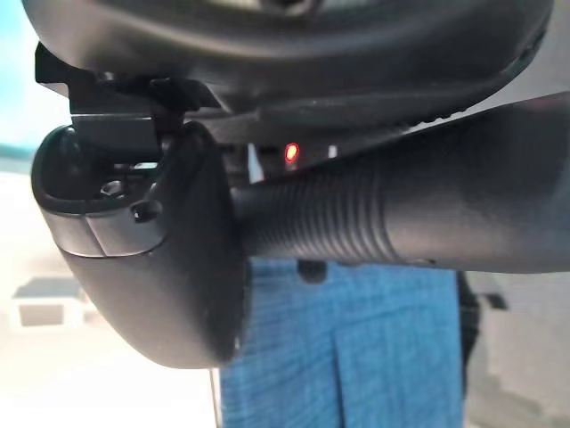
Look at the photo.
### What distance is pixel <191, 283> from the camera at?
[1] 106 mm
[2] 75 mm
2

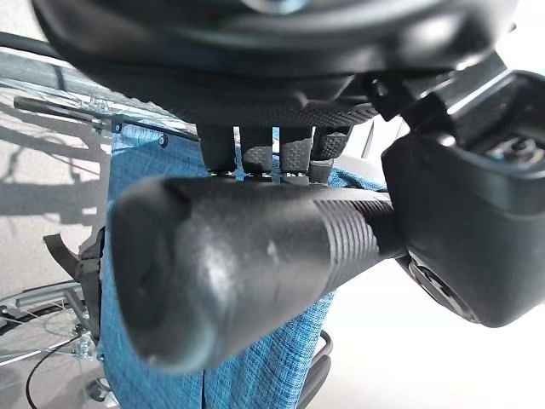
### What distance is pixel <289, 181> from the camera at?
[1] 131 mm
[2] 73 mm
1

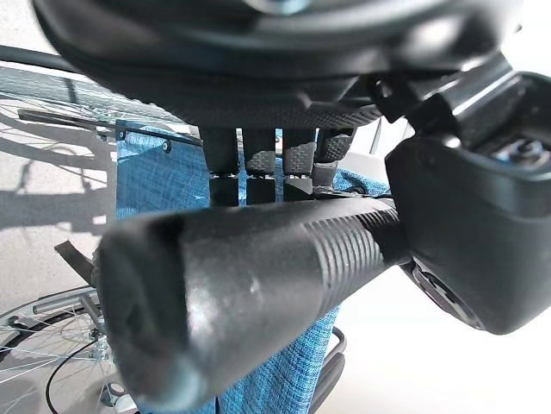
### What distance is pixel <319, 227> from the camera at?
[1] 102 mm
[2] 68 mm
[3] 152 mm
[4] 228 mm
2

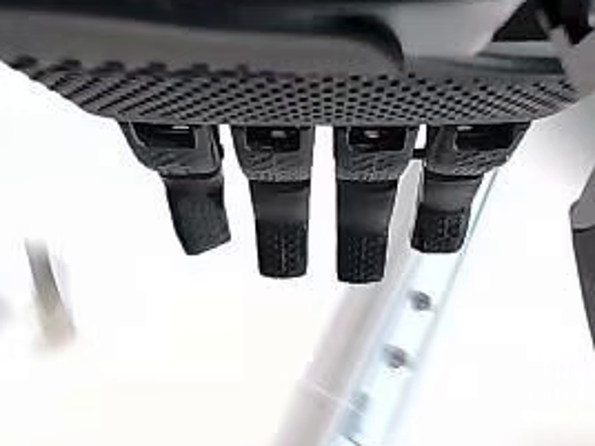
### What distance is pixel <283, 269> from the camera at?
[1] 287 mm
[2] 202 mm
[3] 142 mm
3

